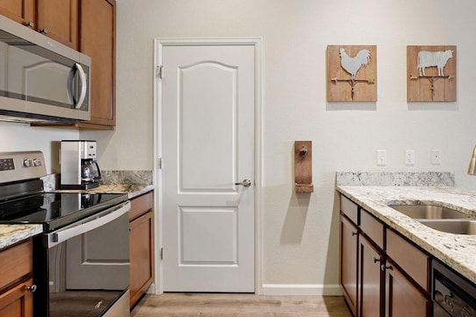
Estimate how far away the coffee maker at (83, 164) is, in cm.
221.7
